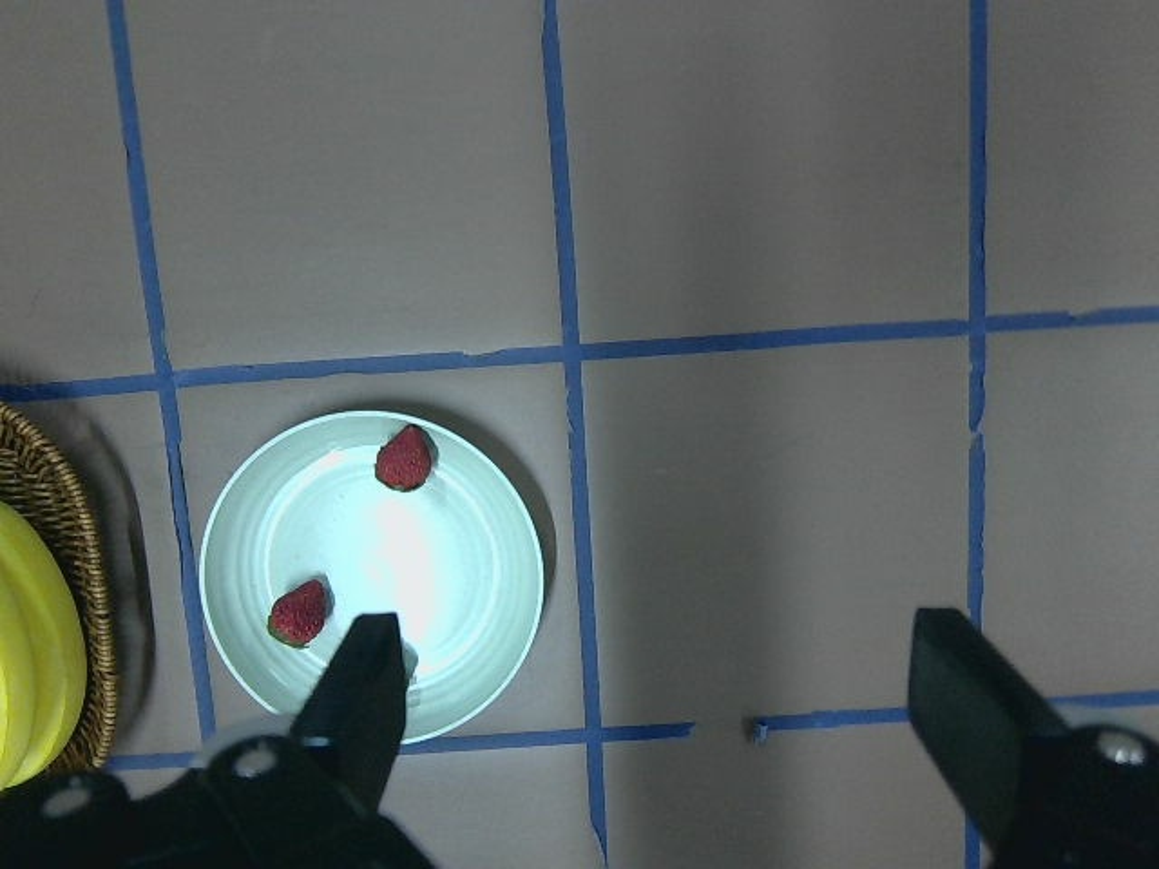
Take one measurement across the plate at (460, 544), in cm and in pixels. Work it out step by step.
Physical size: about 19.7 cm
Edge pixels: (205, 530), (541, 611)
Size in the image = sqrt((541 - 205)^2 + (611 - 530)^2) = 346 px
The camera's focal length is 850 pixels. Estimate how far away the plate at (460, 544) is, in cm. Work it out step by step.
Depth = focal length * physical size / size in the image = 850 * 19.7 / 346 = 48.4 cm
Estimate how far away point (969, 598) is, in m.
0.519
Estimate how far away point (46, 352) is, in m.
0.490
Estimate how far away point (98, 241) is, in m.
0.482
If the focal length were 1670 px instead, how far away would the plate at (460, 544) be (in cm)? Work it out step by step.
Depth = focal length * physical size / size in the image = 1670 * 19.7 / 346 = 95.1 cm
